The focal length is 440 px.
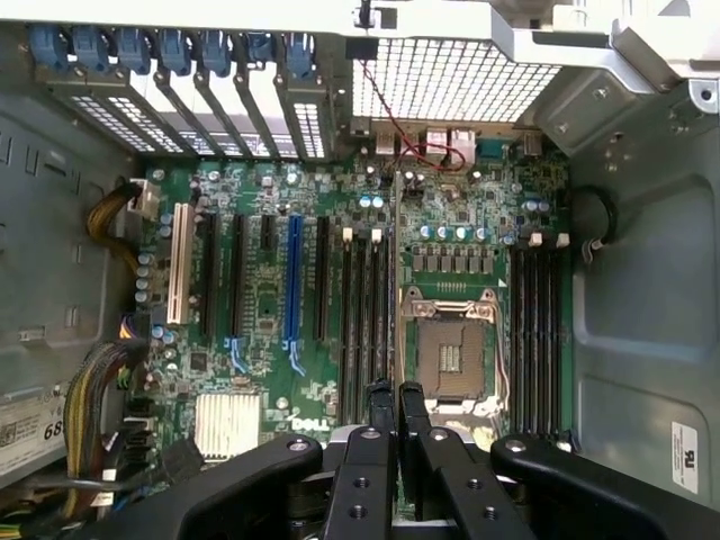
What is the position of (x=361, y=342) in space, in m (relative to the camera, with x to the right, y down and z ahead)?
(0.002, 0.049, 0.320)

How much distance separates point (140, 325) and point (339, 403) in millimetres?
149

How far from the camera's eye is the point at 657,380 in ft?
0.767

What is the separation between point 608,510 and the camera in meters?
0.081

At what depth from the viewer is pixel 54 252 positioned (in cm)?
24.4

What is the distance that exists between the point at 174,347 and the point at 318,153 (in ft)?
0.570

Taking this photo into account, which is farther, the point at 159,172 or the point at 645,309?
the point at 159,172

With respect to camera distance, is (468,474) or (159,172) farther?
(159,172)

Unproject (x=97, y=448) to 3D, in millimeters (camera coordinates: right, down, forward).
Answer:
(-145, 96, 242)

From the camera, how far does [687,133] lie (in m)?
0.206

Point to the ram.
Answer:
(395,271)

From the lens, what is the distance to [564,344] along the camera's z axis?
1.060 ft

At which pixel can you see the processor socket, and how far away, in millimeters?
[450, 350], 322 millimeters

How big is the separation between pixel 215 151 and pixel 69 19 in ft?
0.451

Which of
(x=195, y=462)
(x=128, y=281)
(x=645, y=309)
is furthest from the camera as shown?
(x=128, y=281)

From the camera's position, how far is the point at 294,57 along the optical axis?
0.213 m

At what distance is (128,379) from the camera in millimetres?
290

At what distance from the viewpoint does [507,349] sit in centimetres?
32.4

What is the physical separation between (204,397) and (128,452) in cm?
6.5
